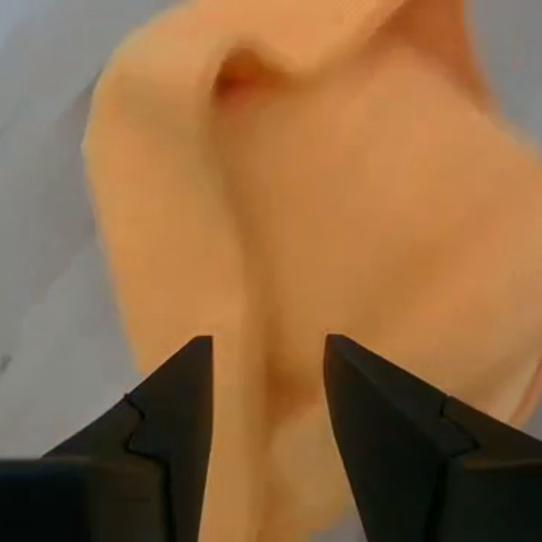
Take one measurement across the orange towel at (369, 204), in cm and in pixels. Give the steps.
Actual span ~ 13.1 cm
Opposite edges: (127, 334), (512, 128)
Span in pixels = sqrt((512 - 127)**2 + (334 - 128)**2) = 437 px
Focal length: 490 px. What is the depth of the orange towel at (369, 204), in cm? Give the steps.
Depth = focal length * actual span / span in pixels = 490 * 13.1 / 437 = 14.7 cm
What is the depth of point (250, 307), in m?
0.135
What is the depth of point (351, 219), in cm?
13.8
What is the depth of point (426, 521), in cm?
6.4
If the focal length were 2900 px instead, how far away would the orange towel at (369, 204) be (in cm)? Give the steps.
Depth = focal length * actual span / span in pixels = 2900 * 13.1 / 437 = 86.9 cm
